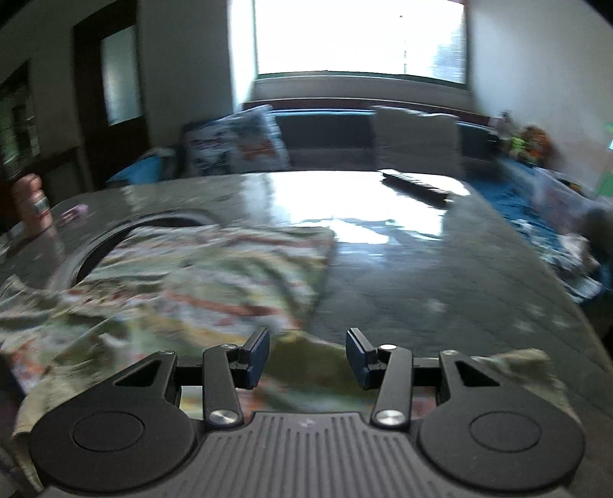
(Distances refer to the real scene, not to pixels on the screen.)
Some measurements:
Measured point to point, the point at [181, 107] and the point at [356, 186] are 2.0 m apart.
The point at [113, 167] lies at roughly 2.3 m from the camera.
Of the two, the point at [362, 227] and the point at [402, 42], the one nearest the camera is the point at [362, 227].
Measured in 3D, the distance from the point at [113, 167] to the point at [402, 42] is 3.1 m.
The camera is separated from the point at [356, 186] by 0.5 m.
